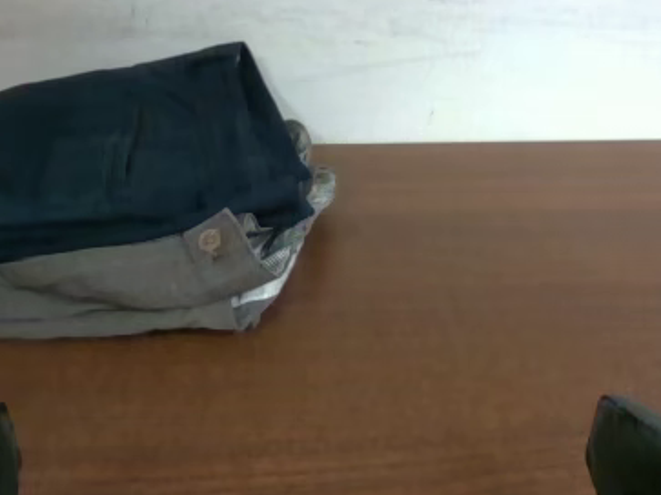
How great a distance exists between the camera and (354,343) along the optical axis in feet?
1.193

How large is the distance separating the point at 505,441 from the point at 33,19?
0.533 m

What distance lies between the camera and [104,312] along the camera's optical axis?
360 mm

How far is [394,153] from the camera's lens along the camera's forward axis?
1.954ft

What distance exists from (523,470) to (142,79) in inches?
16.43

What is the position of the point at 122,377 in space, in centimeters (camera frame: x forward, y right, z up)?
(33.5, -11.8, -7.4)

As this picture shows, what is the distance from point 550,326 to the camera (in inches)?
14.90

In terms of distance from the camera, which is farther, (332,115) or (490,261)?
(332,115)

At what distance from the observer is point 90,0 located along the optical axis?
52.7 cm

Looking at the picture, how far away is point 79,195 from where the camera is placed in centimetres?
39.1

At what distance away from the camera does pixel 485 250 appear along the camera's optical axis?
453 millimetres

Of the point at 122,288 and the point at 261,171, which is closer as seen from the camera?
the point at 122,288

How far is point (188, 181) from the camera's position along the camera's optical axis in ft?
1.363

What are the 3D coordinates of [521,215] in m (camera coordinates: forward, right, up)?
(0.496, 0.158, 0.027)

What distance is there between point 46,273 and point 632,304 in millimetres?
376

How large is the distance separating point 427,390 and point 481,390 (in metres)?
0.030

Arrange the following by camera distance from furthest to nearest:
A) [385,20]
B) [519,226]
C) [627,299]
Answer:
[385,20]
[519,226]
[627,299]

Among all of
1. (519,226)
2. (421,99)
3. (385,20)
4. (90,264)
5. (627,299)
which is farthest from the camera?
(421,99)

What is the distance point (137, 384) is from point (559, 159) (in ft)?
1.495

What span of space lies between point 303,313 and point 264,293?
0.035 metres

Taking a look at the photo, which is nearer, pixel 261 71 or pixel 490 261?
pixel 490 261

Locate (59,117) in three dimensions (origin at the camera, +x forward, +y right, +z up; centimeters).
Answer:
(45.5, -21.5, 10.3)

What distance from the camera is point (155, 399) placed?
0.322m
